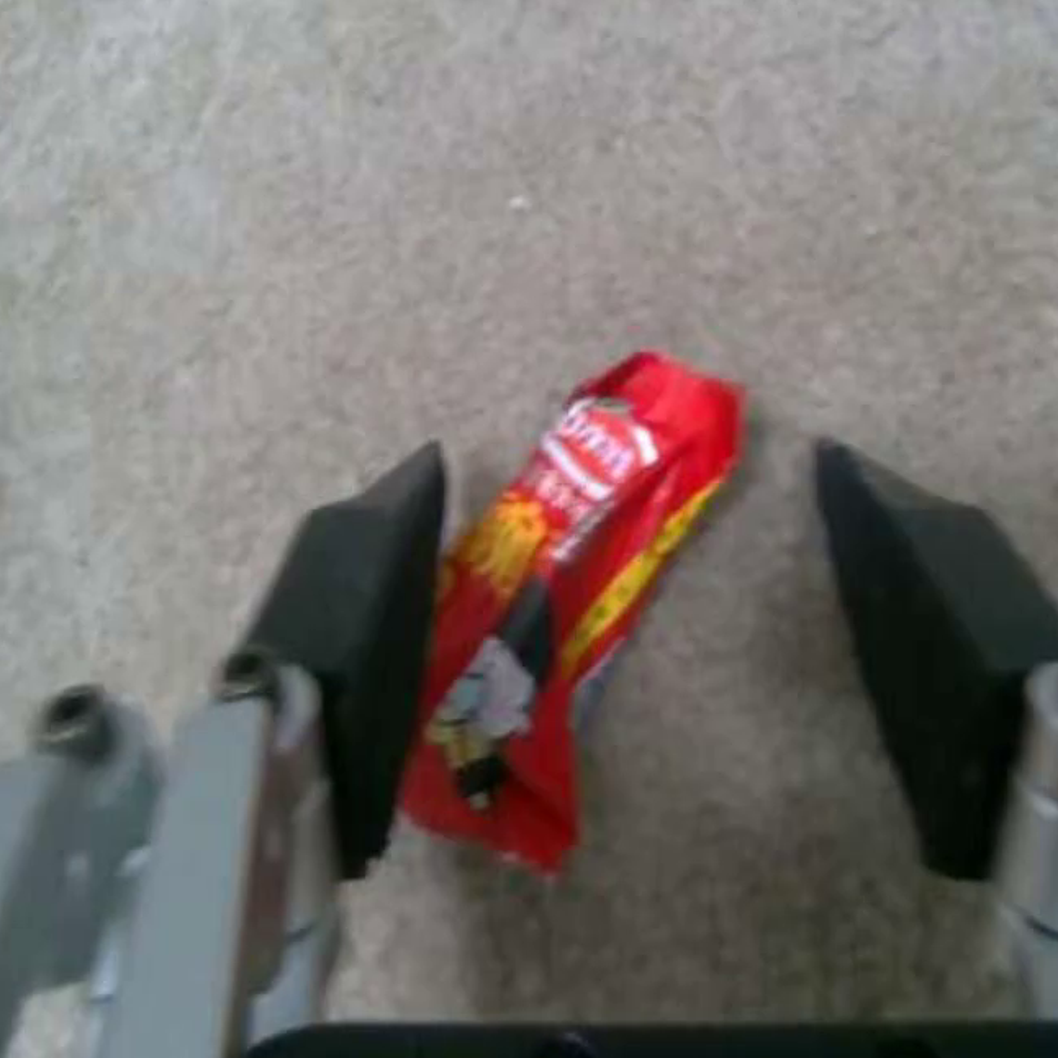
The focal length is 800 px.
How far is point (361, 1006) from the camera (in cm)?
12.2
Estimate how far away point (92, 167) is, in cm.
18.8
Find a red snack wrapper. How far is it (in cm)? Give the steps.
Location: (542, 592)
Edges: (450, 552), (632, 628)
Size in the image = sqrt((632 - 450)**2 + (628 - 552)**2) = 197 px
True size ~ 3.0 cm
Depth = focal length * true size / size in the image = 800 * 3.0 / 197 = 12.2 cm
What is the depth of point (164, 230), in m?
0.176
